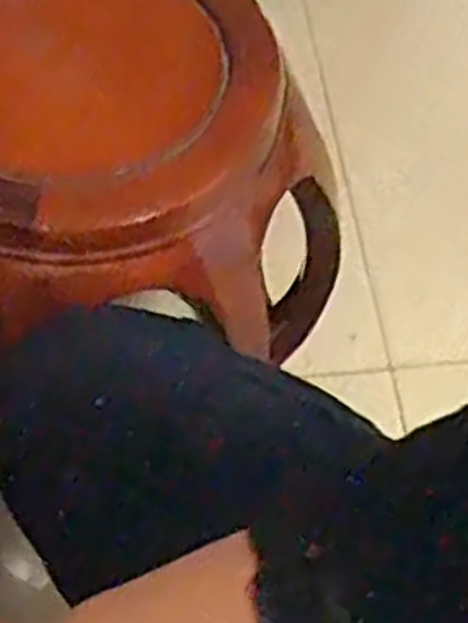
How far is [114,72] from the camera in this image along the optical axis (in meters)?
0.71

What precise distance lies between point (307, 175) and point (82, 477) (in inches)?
10.76

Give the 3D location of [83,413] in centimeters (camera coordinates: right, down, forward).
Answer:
(-9.2, 6.2, 60.7)

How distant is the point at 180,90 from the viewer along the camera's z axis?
708 mm

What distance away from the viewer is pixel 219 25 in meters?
0.70

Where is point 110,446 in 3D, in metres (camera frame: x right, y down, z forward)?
(-0.074, 0.080, 0.590)

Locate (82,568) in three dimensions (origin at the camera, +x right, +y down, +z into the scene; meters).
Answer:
(-0.088, 0.149, 0.577)

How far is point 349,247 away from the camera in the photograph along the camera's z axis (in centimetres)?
110.6

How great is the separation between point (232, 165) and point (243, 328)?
114mm

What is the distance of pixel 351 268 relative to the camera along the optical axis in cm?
109.7

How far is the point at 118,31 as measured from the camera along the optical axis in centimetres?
70.6

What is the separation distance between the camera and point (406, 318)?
3.802ft

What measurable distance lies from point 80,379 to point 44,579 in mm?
120

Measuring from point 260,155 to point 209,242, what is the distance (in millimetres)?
69

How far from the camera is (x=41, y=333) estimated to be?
0.62m

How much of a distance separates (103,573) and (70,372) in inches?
4.81

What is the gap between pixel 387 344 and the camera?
1.10 m
